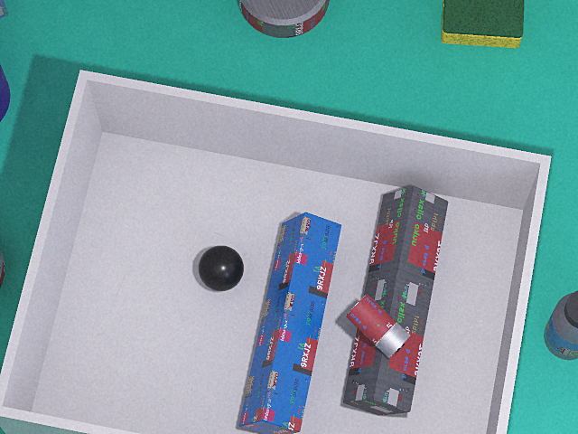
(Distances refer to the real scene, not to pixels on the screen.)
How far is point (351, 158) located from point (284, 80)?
0.124 metres

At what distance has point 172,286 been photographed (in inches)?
58.89

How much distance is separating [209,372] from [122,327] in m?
0.086

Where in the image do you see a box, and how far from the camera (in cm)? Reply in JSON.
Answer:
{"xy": [291, 325], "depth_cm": 142.8}

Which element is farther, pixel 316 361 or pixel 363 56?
pixel 363 56

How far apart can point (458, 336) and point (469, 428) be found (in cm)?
8.0

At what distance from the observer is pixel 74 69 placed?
156.7 centimetres

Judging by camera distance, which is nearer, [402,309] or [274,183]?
[402,309]

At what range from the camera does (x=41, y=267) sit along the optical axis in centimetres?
139.4

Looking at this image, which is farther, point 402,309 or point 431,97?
point 431,97

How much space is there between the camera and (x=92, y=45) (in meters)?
1.575

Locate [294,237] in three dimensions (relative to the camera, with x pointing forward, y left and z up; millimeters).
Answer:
(1459, -5, -17)

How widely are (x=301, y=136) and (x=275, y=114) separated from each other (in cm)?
4.3

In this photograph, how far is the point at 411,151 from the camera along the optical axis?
1.438 metres

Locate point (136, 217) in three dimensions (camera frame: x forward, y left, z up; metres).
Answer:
(1.517, 0.135, 0.000)

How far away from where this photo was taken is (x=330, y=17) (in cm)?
158.2

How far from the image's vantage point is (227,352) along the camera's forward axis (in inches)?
58.11

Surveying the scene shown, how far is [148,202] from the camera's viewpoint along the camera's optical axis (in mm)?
1521
